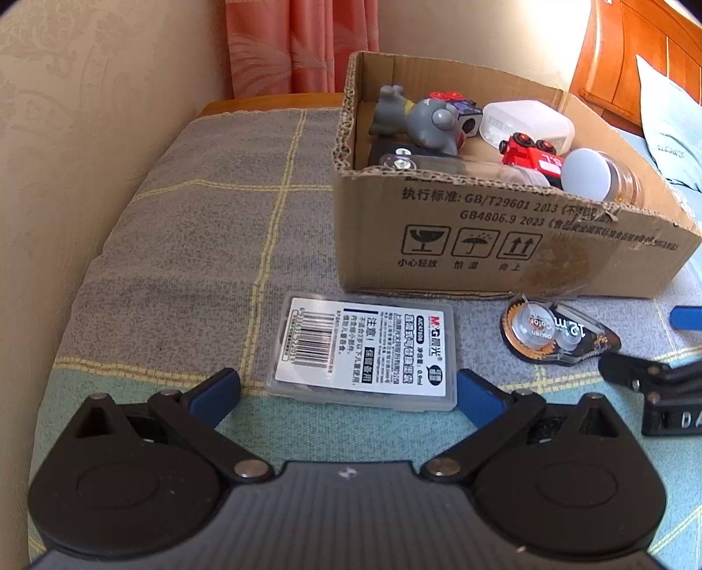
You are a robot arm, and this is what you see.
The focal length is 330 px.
Now determine: the checked blanket at pixel (184,246) or point (524,240), which is farther from the camera?
Answer:
The checked blanket at pixel (184,246)
Now determine: point (348,238) or point (597,306), which is farther from the camera?
Answer:
Point (597,306)
Now determine: point (102,362) or point (80,202), which is farther from the camera?
Answer:
Point (80,202)
Now determine: the cardboard box at pixel (505,246) or point (450,464), which is farther from the camera?
Answer:
The cardboard box at pixel (505,246)
Now determine: point (174,429) or the flat plastic case at pixel (367,351), which is farther from the camera?
Answer:
The flat plastic case at pixel (367,351)
